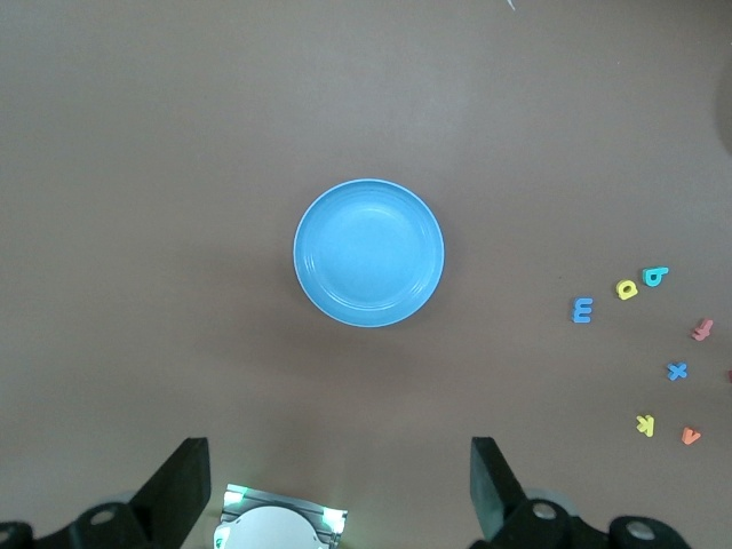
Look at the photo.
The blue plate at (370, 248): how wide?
0.195 meters
